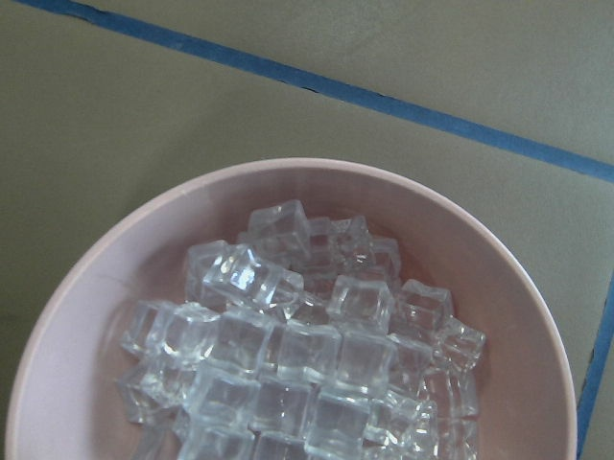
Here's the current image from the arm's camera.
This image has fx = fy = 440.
Q1. Estimate how far point (593, 379) lies from point (406, 146) in the physical scene. Reply in plain English.
A1. Roughly 7.2 inches in a straight line.

Q2. In this photo, does point (406, 146) lie less than 20 inches from the point the shot was taken from? Write 1 for yes and 0 for no.
A2. 1

Q3. Please report the distance between the lens and point (117, 155). Reply in plain English.
A3. That's 9.7 inches.

Q4. depth of point (339, 333)
Reply in plain English.
A4. It's about 7.8 inches away.

